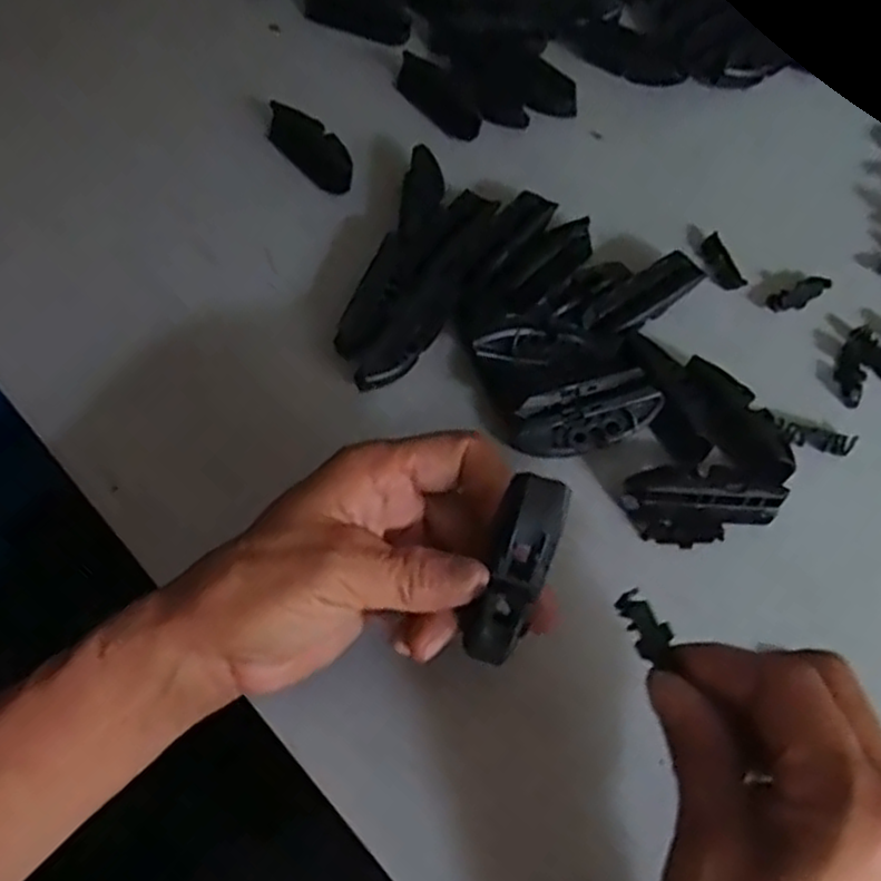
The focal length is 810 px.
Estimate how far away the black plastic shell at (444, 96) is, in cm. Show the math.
Edges: (401, 61), (480, 130)
Real size ≈ 6.1 cm
Apparent size = √((480 - 401)² + (130 - 61)²) = 105 px
Distance from the camera = focal length · real size / apparent size = 810 · 6.1 / 105 = 47.1 cm
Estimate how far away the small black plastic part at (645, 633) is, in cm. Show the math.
Edges: (621, 595), (666, 665)
Real size ≈ 2.7 cm
Apparent size = √((666 - 621)² + (665 - 595)²) = 83 px
Distance from the camera = focal length · real size / apparent size = 810 · 2.7 / 83 = 26.3 cm
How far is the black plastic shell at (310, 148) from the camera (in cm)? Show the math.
Edges: (269, 108), (351, 184)
Real size ≈ 6.3 cm
Apparent size = √((351 - 269)² + (184 - 108)²) = 112 px
Distance from the camera = focal length · real size / apparent size = 810 · 6.3 / 112 = 45.6 cm
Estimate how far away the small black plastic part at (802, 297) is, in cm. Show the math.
Edges: (768, 309), (830, 280)
Real size ≈ 3.5 cm
Apparent size = √((830 - 768)² + (309 - 280)²) = 68 px
Distance from the camera = focal length · real size / apparent size = 810 · 3.5 / 68 = 41.7 cm
